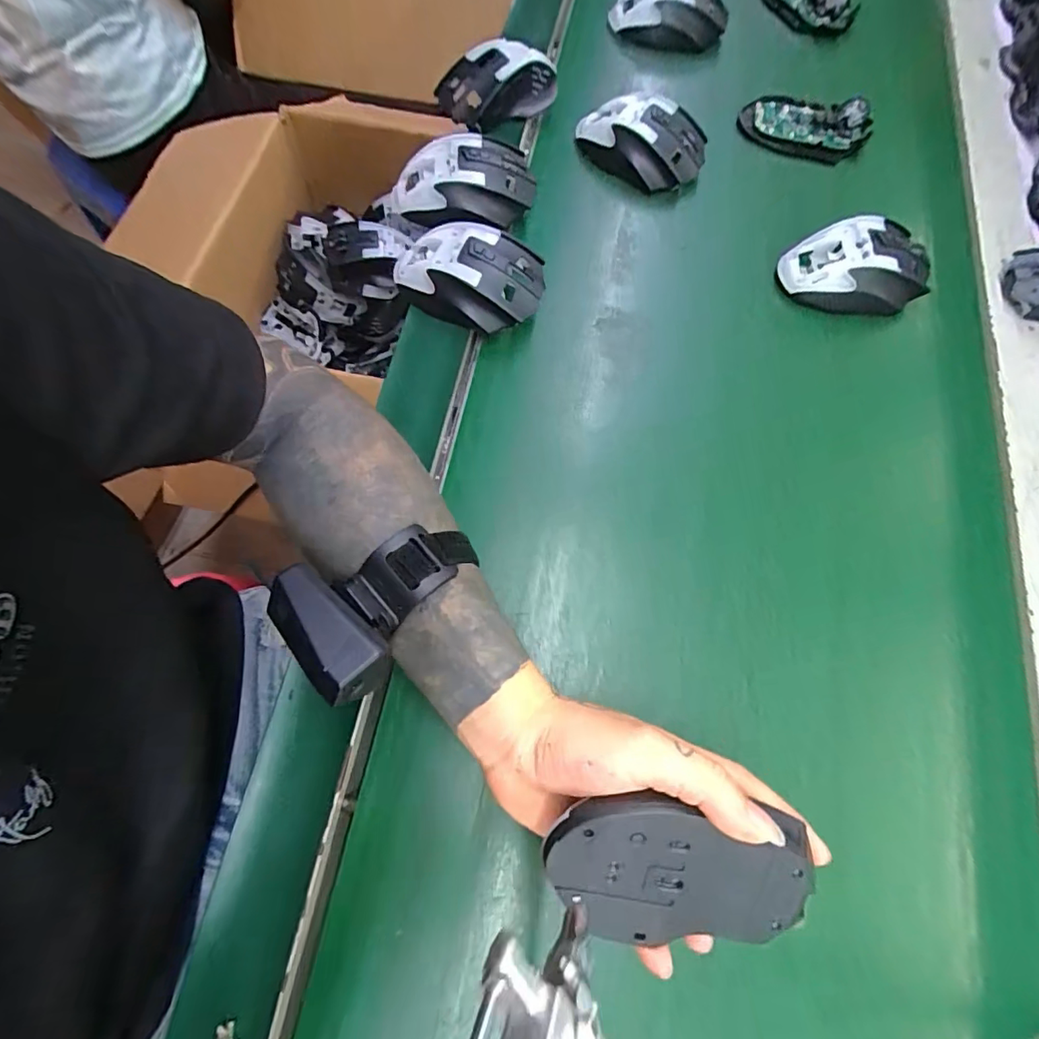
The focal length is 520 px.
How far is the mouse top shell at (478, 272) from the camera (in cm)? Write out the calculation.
Edge pixels: (393, 278), (544, 278)
Actual size ≈ 11.5 cm
Apparent size = 544 − 393 = 151 px
Distance = focal length × actual size / apparent size = 520 × 11.5 / 151 = 39.6 cm
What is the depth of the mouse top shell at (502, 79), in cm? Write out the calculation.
Edge pixels: (434, 89), (557, 89)
Actual size ≈ 11.1 cm
Apparent size = 557 − 434 = 123 px
Distance = focal length × actual size / apparent size = 520 × 11.1 / 123 = 46.9 cm
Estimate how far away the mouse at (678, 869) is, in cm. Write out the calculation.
Edge pixels: (542, 857), (814, 887)
Actual size ≈ 12.6 cm
Apparent size = √((814 − 542)² + (887 − 857)²) = 274 px
Distance = focal length × actual size / apparent size = 520 × 12.6 / 274 = 23.9 cm
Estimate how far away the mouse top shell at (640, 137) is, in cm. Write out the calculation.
Edge pixels: (574, 139), (707, 139)
Actual size ≈ 11.7 cm
Apparent size = 707 − 574 = 133 px
Distance = focal length × actual size / apparent size = 520 × 11.7 / 133 = 45.7 cm
